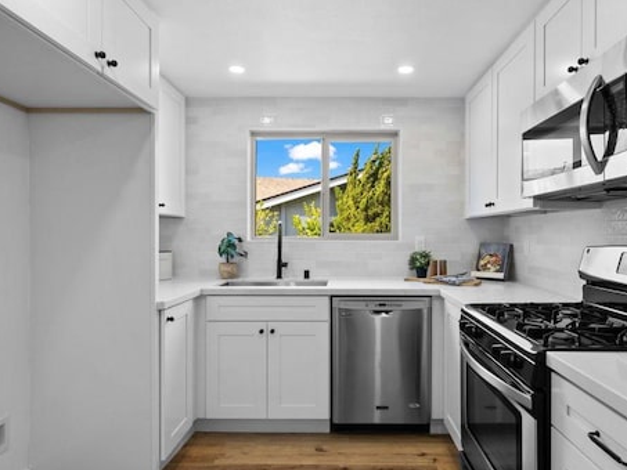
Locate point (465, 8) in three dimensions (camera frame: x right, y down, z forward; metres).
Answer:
(0.71, -1.06, 2.32)

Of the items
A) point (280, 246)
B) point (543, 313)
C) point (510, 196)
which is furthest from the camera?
point (280, 246)

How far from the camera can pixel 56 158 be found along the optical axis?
2.47m

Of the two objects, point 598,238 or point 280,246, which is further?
point 280,246

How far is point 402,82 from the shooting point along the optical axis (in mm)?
3407

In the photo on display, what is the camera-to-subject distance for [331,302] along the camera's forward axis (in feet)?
10.3

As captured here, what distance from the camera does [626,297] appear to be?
6.27 feet

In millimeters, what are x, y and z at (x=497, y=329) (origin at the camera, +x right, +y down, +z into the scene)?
(675, 347, 1831)

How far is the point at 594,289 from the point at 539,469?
3.41 feet

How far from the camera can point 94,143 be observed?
247cm

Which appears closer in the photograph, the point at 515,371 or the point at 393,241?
the point at 515,371

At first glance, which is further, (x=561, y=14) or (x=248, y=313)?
(x=248, y=313)

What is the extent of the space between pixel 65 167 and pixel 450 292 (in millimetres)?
2129

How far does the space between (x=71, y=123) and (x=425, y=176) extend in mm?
2417

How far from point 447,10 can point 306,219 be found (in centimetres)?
202

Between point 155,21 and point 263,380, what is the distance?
2.10 meters

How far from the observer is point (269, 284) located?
3.71 m

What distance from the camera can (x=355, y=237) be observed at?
3.92 meters

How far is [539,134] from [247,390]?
7.27 ft

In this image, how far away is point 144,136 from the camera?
8.13ft

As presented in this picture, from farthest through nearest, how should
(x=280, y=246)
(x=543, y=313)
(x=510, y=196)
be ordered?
(x=280, y=246) > (x=510, y=196) > (x=543, y=313)

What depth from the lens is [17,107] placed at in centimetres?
238

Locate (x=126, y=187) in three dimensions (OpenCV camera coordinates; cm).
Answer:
(-89, -23, 246)
